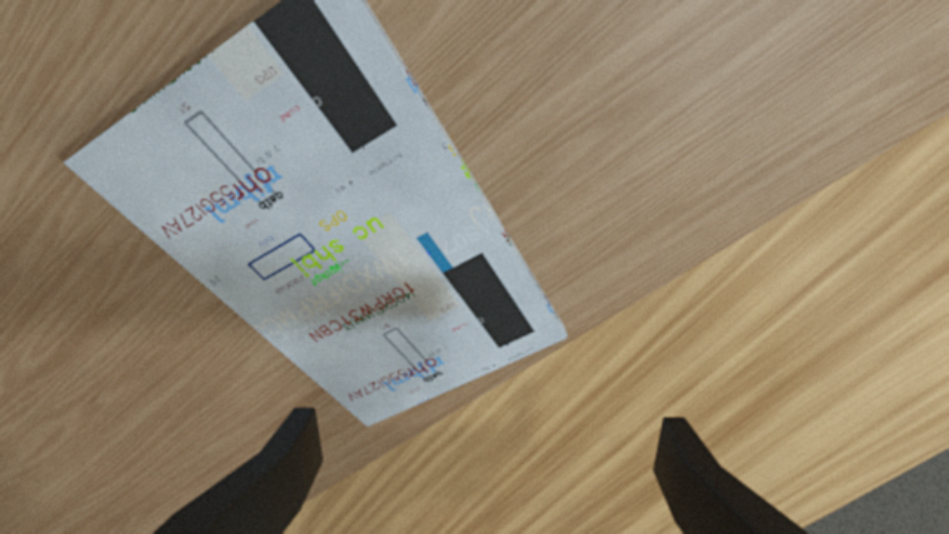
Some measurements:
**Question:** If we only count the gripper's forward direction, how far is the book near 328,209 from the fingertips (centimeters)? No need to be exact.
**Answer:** I'd say 7 centimeters.

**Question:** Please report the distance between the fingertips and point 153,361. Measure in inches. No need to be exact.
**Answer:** About 8 inches from point 153,361.

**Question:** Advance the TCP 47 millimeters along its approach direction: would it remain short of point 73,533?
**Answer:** yes

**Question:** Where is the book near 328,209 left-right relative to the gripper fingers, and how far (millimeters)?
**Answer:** Best guess: 64 millimeters to the left.

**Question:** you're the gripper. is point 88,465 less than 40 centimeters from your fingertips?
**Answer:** yes

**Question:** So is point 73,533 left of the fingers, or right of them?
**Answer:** From what I can see, left.

